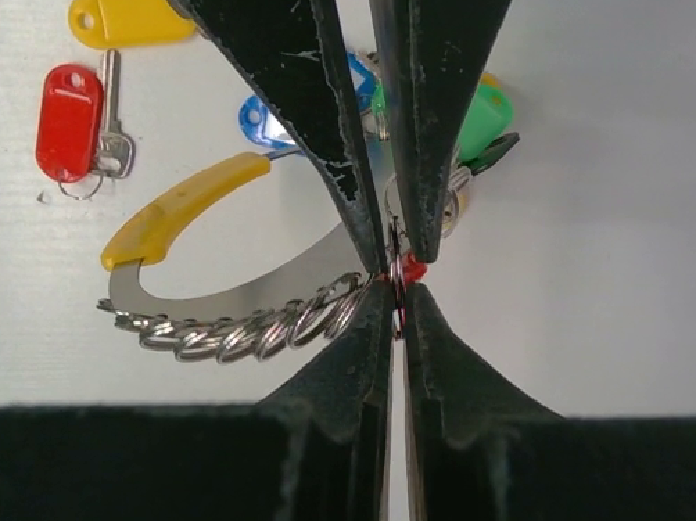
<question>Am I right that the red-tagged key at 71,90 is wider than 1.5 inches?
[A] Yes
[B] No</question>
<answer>[B] No</answer>
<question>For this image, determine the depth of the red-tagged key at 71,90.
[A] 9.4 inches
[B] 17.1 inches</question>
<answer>[A] 9.4 inches</answer>
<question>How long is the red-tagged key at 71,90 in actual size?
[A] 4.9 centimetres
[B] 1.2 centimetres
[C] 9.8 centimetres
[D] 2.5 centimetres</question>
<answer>[A] 4.9 centimetres</answer>
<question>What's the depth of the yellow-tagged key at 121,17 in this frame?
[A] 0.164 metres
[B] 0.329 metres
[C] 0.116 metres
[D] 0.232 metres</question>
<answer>[D] 0.232 metres</answer>
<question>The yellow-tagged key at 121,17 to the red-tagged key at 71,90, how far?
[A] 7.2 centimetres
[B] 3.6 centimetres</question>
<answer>[B] 3.6 centimetres</answer>
